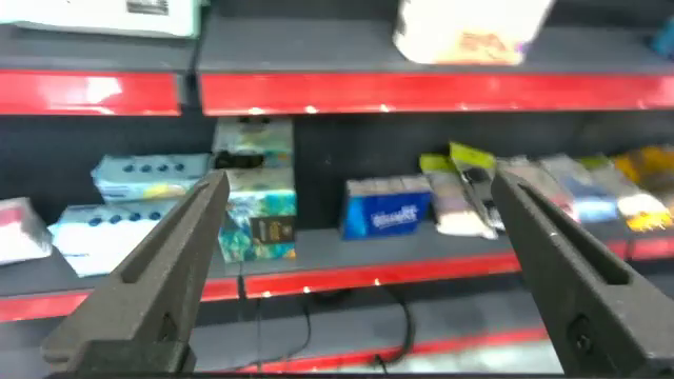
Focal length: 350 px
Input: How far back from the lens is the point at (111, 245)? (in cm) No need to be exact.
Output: about 56 centimetres
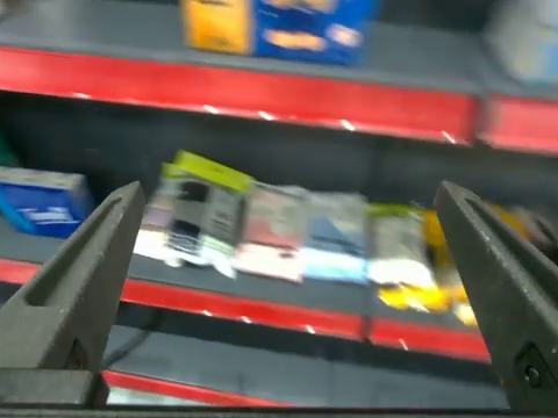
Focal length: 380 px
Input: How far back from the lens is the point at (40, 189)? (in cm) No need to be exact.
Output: about 61 centimetres
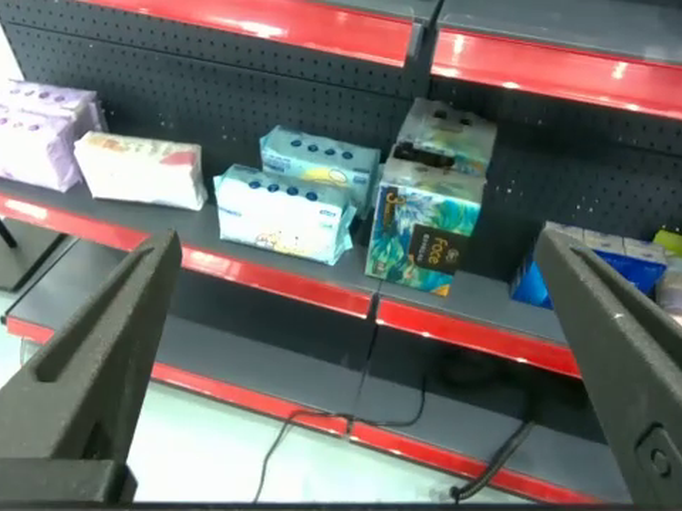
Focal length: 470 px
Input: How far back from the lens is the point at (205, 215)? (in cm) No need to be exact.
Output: about 79 centimetres
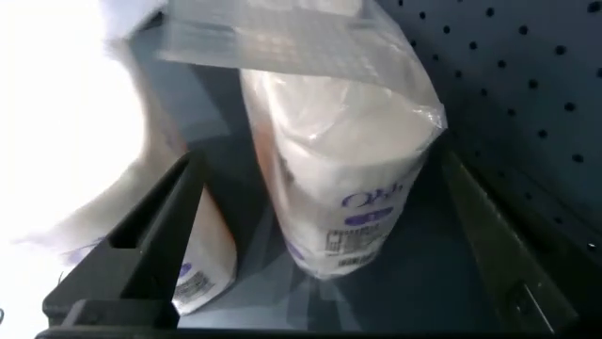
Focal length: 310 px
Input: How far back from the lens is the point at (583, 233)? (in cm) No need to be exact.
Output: about 22 centimetres
